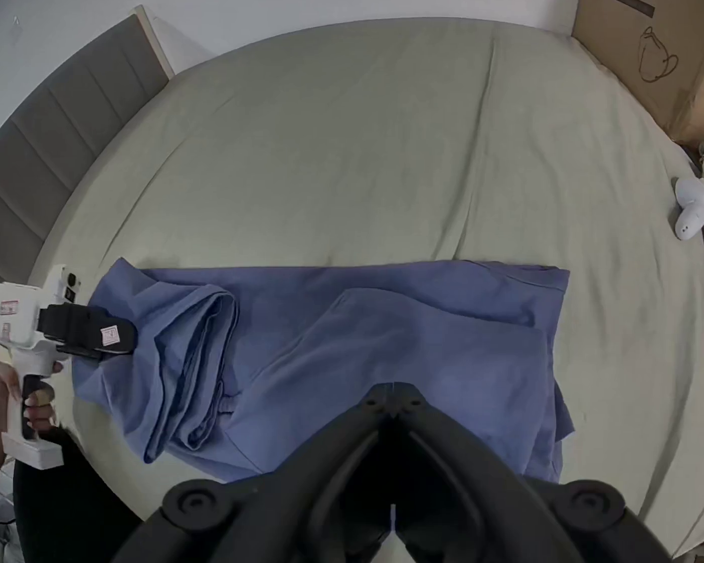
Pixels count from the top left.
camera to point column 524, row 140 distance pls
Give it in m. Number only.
0.270
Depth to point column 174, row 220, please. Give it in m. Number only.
0.328
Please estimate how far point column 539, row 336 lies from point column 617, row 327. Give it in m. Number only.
0.088
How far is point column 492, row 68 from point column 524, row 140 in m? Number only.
0.233
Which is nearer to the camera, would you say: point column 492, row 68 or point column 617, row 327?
point column 617, row 327
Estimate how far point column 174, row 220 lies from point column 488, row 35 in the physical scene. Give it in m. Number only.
0.767
